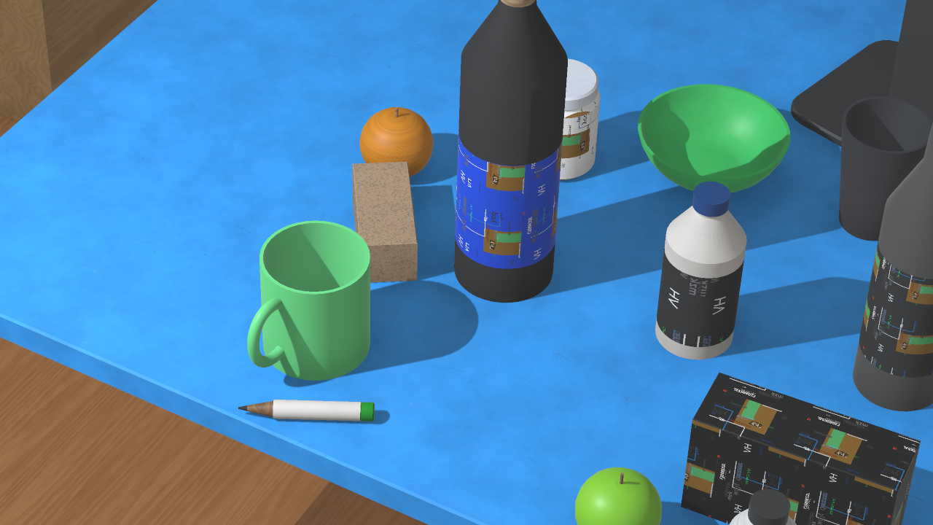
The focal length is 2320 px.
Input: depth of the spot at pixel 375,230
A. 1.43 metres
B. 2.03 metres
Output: B.
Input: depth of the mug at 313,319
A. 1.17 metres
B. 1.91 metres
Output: B.
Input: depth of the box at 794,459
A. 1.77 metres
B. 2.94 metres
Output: A.
